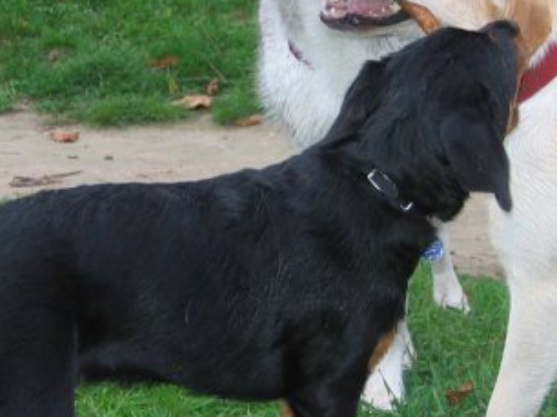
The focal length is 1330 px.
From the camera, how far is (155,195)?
3462 mm

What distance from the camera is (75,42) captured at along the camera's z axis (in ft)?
32.6

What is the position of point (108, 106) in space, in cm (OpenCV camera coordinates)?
(-112, -67, 872)

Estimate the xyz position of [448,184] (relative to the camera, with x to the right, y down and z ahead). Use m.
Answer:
(0.45, -0.06, 3.51)

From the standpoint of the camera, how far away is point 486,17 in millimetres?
3864

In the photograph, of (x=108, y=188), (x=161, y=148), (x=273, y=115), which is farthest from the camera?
(x=161, y=148)

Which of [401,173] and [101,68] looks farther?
[101,68]

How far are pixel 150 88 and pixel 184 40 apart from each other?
2.11 ft

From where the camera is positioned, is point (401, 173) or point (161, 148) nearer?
point (401, 173)

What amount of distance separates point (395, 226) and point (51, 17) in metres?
7.34

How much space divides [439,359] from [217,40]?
5.08 metres

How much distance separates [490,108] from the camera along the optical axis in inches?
138

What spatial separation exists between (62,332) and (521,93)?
5.07ft

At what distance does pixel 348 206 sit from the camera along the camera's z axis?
3561 mm

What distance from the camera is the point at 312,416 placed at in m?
3.55

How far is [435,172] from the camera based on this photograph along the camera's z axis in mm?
3480

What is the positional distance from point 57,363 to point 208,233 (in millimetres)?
553

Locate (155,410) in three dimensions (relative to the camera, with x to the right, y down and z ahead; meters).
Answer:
(-0.40, 0.65, 4.32)

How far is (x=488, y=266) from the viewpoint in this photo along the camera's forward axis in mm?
6644

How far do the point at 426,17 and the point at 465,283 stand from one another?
250 cm

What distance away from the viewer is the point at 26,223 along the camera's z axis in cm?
323

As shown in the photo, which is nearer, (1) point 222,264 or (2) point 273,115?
(1) point 222,264

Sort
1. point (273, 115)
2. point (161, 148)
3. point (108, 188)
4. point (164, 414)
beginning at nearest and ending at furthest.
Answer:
point (108, 188), point (164, 414), point (273, 115), point (161, 148)
